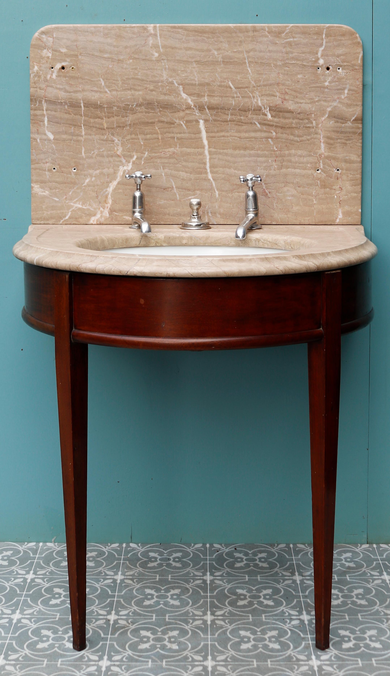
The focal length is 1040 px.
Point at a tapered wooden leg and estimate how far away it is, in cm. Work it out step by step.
Position in the image: (73, 447)
Edges: (65, 274), (81, 647)
Apparent size = √((81 − 65)² + (647 − 274)²) = 373 px
Physical size ≈ 74.9 cm
Distance from the camera = focal length × physical size / apparent size = 1040 × 74.9 / 373 = 208.8 cm
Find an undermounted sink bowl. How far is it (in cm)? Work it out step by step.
Position in the image: (195, 251)
Edges: (103, 249), (285, 251)
Apparent size = √((285 − 103)² + (251 − 249)²) = 182 px
Physical size ≈ 40.9 cm
Distance from the camera = focal length × physical size / apparent size = 1040 × 40.9 / 182 = 233.7 cm
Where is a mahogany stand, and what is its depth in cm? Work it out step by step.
Position in the image: (197, 330)
Edges: (57, 363), (338, 376)
Apparent size = √((338 − 57)² + (376 − 363)²) = 281 px
Physical size ≈ 53.5 cm
Distance from the camera = focal length × physical size / apparent size = 1040 × 53.5 / 281 = 198.0 cm
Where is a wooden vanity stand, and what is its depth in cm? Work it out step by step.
Position in the image: (204, 157)
Edges: (85, 645), (194, 30)
Apparent size = √((194 − 85)² + (645 − 30)²) = 625 px
Physical size ≈ 141.5 cm
Distance from the camera = focal length × physical size / apparent size = 1040 × 141.5 / 625 = 235.5 cm
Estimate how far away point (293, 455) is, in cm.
256.6
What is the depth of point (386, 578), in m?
2.42
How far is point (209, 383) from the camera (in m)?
2.53
